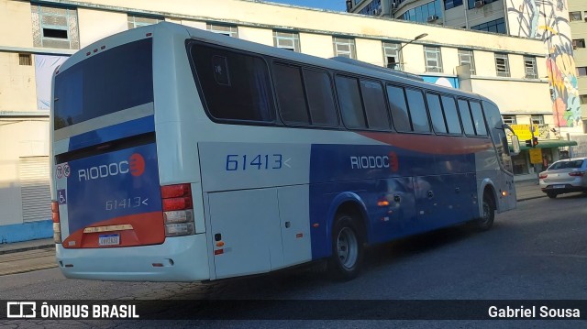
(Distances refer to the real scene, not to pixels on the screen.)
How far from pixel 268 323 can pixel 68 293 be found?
3886 millimetres

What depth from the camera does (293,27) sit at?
92.7 ft

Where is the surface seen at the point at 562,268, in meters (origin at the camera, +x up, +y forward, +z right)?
(-1.52, 7.20, 3.92)

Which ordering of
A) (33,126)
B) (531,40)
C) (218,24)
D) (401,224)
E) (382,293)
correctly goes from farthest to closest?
(531,40)
(218,24)
(33,126)
(401,224)
(382,293)

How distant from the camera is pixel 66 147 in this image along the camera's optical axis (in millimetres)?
6094

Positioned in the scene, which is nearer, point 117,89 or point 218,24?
point 117,89

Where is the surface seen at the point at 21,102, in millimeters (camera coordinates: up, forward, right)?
(2551, 20219, -11122)

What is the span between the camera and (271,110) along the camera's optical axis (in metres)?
6.34

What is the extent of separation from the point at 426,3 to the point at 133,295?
172 ft

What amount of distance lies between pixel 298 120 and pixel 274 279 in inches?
103

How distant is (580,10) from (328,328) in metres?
67.4

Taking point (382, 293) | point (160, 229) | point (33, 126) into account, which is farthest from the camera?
point (33, 126)

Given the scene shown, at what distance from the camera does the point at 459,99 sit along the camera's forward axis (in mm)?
11211

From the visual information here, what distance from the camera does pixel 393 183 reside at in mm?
8547

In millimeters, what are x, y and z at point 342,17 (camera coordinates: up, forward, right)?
(9091, 30625, 3040)

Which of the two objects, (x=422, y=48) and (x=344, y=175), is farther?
(x=422, y=48)

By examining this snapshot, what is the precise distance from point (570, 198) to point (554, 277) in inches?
566

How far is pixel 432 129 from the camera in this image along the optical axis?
995cm

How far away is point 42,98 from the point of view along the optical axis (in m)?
20.7

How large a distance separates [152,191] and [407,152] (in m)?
5.22

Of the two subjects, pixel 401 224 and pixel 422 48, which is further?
pixel 422 48

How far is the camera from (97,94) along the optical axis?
5.85m

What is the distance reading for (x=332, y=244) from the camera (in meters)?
6.93
